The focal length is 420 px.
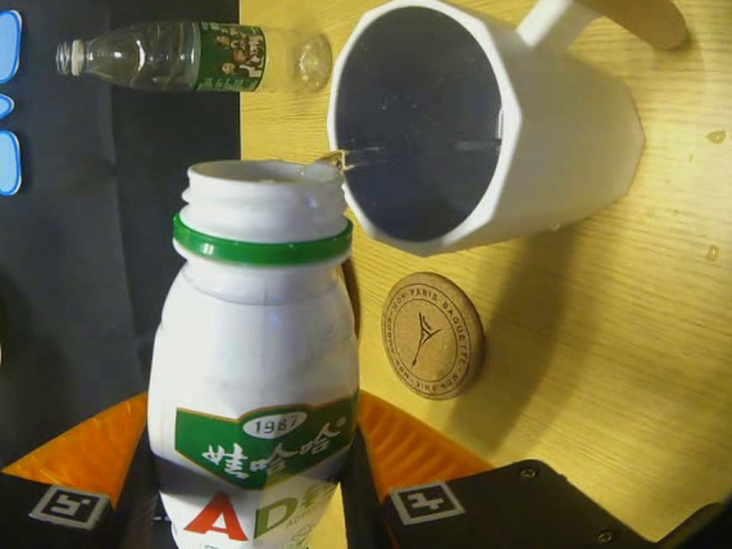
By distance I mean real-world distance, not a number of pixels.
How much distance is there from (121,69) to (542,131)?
264 millimetres

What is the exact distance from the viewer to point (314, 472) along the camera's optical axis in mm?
106

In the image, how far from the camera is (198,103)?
1.799ft

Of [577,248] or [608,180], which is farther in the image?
[577,248]

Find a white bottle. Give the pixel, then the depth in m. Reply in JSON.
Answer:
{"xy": [254, 362], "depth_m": 0.087}

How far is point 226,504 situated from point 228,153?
602 millimetres

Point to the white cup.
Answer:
(480, 125)

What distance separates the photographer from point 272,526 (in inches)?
4.25

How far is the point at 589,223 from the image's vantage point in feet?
0.573

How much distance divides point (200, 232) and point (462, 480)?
3.43 inches

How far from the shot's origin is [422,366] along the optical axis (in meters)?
0.285

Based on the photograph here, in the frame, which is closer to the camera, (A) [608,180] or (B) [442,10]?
(B) [442,10]

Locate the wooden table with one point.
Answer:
[705, 321]

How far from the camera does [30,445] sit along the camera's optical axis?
0.557 metres

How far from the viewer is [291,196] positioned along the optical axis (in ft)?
0.265

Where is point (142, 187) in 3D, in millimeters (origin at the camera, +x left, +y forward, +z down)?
(328, 547, -145)

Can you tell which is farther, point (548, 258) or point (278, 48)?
point (278, 48)

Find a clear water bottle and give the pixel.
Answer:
[194,58]

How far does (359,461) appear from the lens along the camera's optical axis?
0.105m

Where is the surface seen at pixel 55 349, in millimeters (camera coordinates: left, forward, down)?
(492, 545, 163)

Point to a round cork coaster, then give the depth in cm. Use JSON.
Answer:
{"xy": [431, 335], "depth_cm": 27.2}

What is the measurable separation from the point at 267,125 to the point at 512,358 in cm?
36.4
